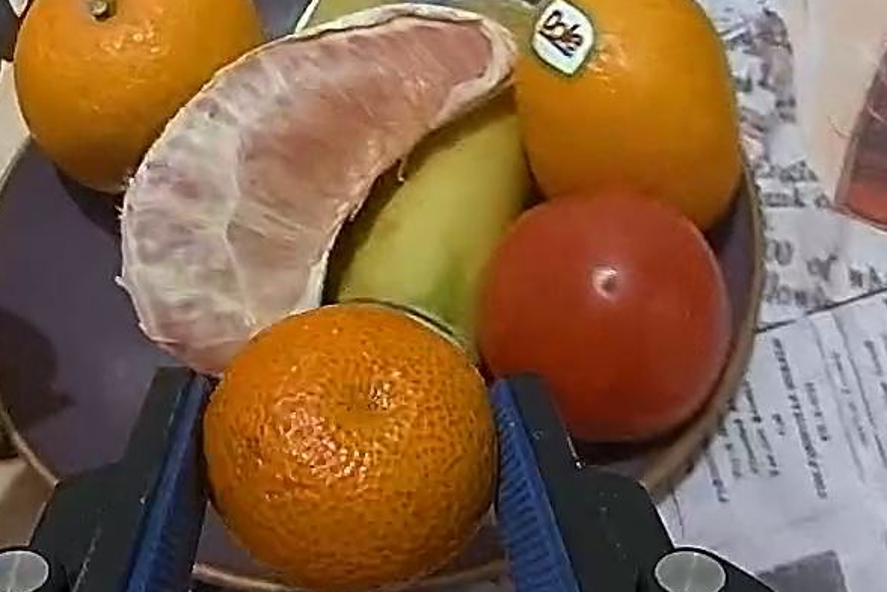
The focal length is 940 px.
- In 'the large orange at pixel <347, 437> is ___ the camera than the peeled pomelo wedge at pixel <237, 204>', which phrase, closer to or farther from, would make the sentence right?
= closer to
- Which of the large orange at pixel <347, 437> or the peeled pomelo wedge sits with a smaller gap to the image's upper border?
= the peeled pomelo wedge
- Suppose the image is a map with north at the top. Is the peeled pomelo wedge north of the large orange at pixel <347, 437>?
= yes
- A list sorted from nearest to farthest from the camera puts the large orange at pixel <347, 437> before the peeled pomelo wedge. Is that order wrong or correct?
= correct
